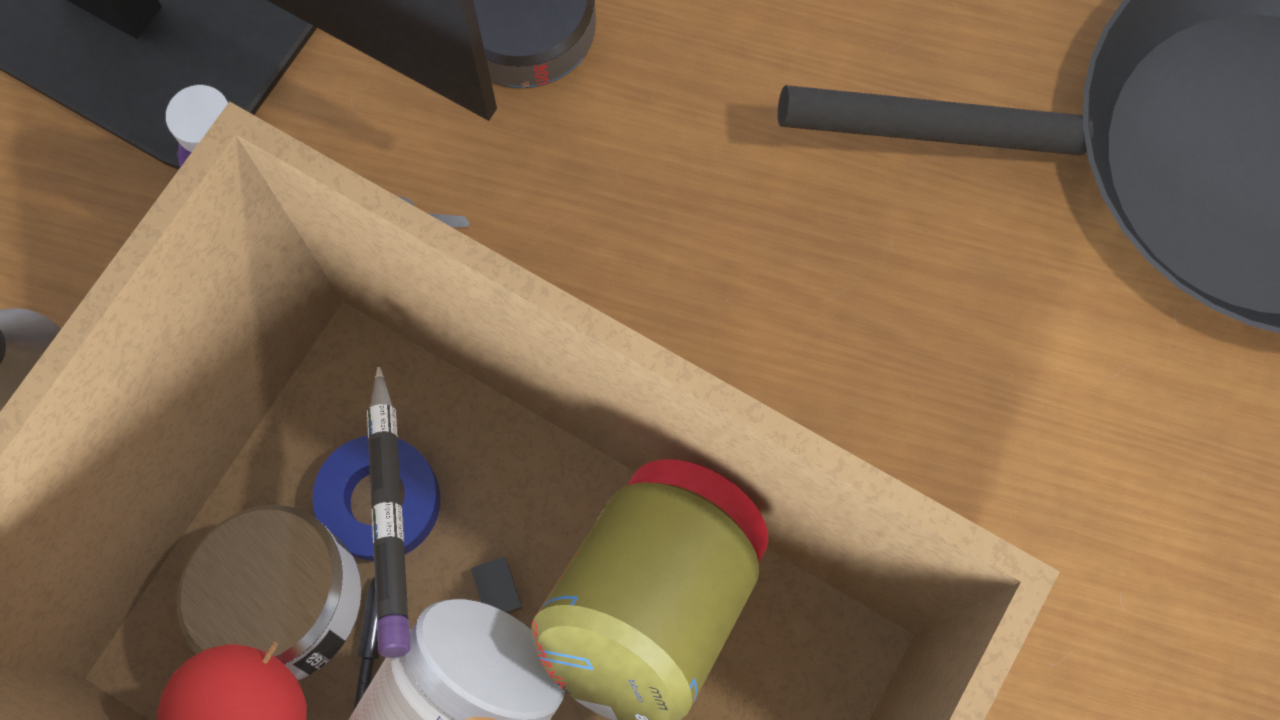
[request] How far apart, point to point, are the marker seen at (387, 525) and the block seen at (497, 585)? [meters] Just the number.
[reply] 0.12
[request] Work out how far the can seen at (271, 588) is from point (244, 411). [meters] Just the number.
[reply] 0.10
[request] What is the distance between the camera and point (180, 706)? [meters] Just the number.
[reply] 0.62
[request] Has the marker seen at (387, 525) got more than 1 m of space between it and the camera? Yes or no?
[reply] No
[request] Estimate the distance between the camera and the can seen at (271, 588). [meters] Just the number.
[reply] 0.69
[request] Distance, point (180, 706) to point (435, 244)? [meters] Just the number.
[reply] 0.23
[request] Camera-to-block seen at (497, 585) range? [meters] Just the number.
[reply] 0.74
